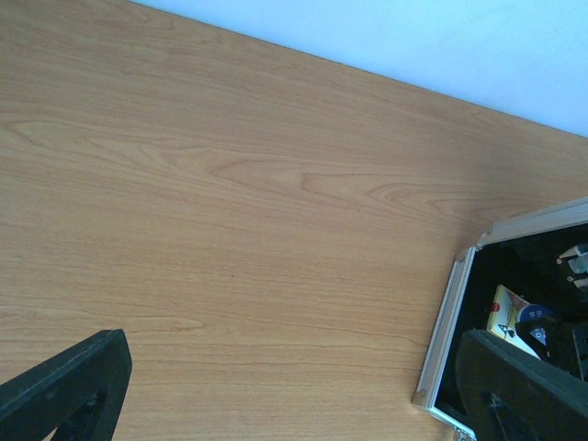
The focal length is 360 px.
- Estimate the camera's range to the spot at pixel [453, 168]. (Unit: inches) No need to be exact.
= 21
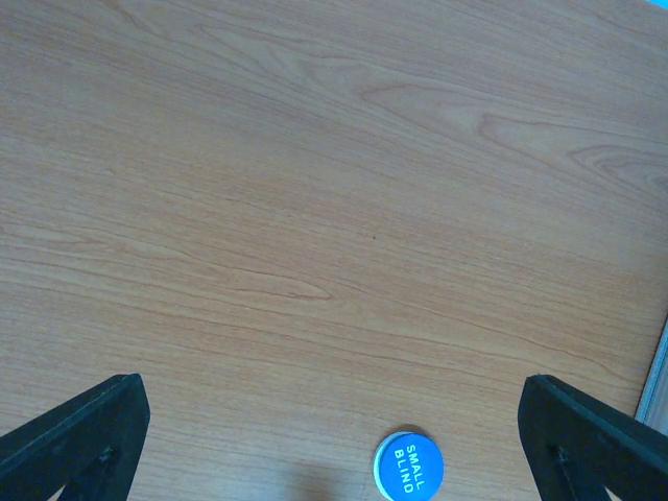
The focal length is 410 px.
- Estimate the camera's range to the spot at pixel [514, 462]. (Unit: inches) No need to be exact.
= 12
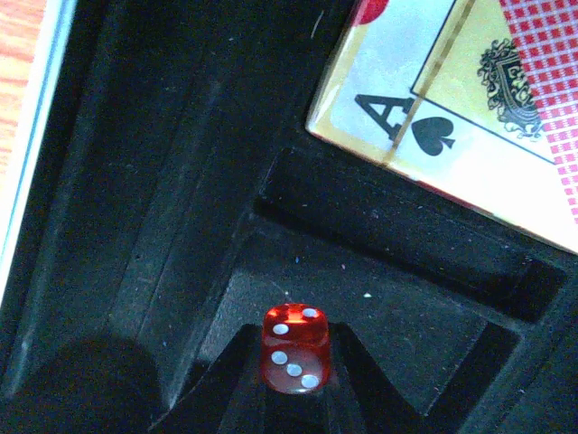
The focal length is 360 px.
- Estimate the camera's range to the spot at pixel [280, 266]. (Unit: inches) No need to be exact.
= 4
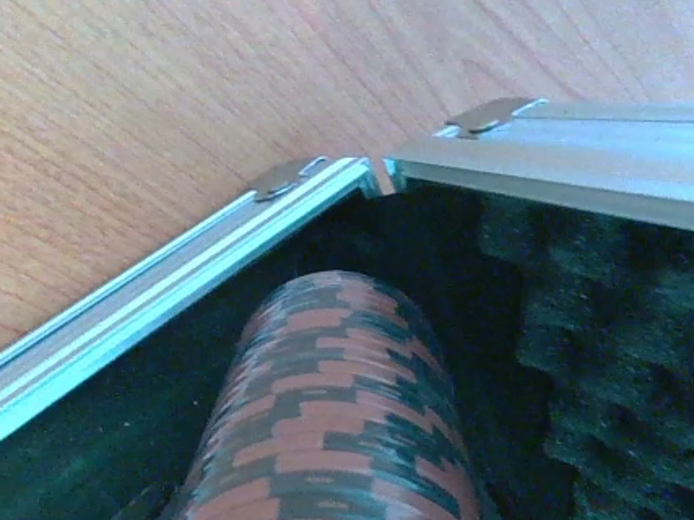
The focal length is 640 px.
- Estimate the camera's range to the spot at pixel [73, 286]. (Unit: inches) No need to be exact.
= 5
